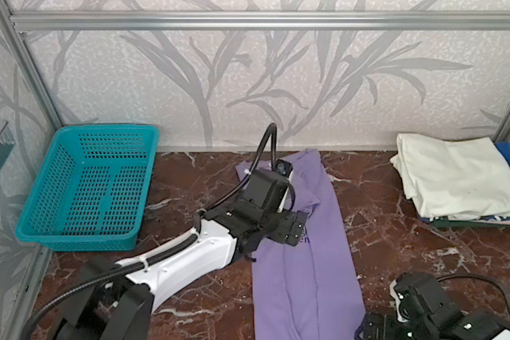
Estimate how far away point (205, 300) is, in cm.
95.8
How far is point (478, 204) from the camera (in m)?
1.010
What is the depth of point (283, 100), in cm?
116.7
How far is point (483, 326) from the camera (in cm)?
60.1
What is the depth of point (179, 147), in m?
1.279
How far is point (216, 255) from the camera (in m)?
0.622
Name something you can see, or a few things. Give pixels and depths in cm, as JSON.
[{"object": "teal plastic basket", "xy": [92, 192], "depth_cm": 114.3}, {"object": "folded blue t-shirt", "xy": [506, 147], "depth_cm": 120.3}, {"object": "folded cream t-shirt", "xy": [468, 178], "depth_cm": 106.1}]
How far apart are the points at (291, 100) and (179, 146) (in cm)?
35.4
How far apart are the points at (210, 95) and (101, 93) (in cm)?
27.9
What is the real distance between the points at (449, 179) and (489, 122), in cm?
29.3
